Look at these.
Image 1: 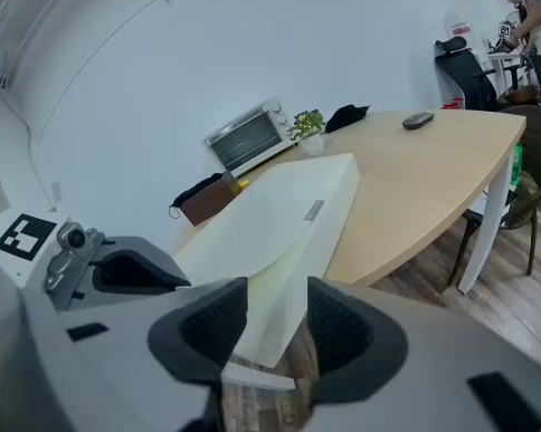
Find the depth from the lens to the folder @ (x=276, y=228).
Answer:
Roughly 19.3 centimetres
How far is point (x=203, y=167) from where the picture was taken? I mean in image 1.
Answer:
Roughly 102.4 centimetres
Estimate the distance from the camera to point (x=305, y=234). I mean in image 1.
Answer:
Roughly 16.7 centimetres
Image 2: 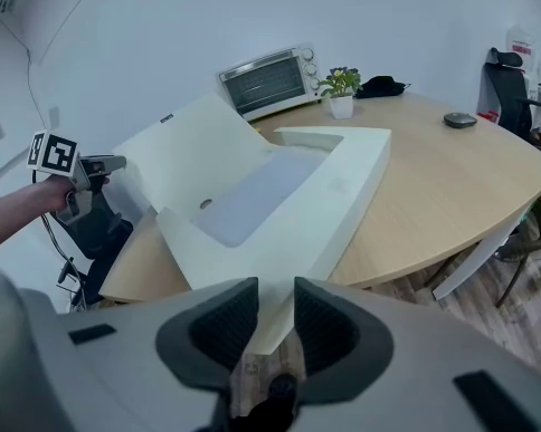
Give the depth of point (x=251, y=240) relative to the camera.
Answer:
Roughly 15.1 centimetres
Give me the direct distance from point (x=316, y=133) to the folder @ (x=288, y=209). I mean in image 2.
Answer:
Roughly 19.4 centimetres
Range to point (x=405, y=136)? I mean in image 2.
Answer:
Roughly 27.0 centimetres
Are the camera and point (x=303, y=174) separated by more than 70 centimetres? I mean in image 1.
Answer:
No
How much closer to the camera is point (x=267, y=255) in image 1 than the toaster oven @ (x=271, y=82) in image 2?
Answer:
41.5 centimetres
